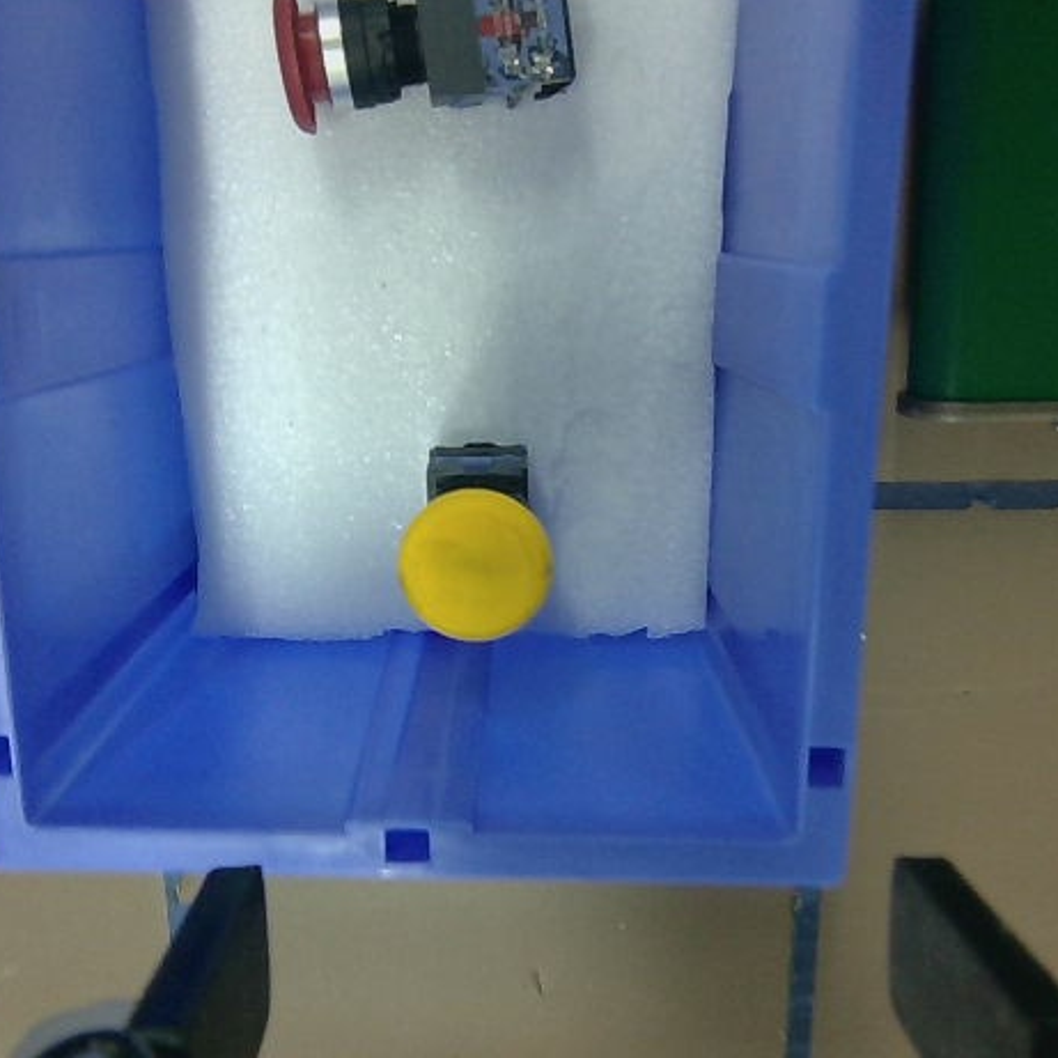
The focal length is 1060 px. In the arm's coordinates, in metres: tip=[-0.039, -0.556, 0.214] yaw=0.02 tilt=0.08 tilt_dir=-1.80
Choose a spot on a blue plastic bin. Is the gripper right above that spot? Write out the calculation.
Blue plastic bin: at (72, 416)
Going straight down, the gripper lands at: (542, 581)
Error right in the picture ≈ -0.118 m
Error up in the picture ≈ 0.062 m
Picture right, in the arm's axes = (cos(yaw), sin(yaw)) = (cos(0.02), sin(0.02)) = (1.000, 0.020)
Picture up, in the arm's axes = (-sin(yaw), cos(yaw)) = (-0.020, 1.000)
Move = error right × picture right + error up × picture up = -0.118 × (1.000, 0.020) + 0.062 × (-0.020, 1.000) = (-0.119, 0.060) m
New position = tip + move = (-0.039, -0.556) + (-0.119, 0.060) = (-0.158, -0.496) m
Length of the move = √((-0.119)² + 0.060²) = 0.133 m
Lined up (within 0.02 m)? 0.133 ≥ 0.02, so no
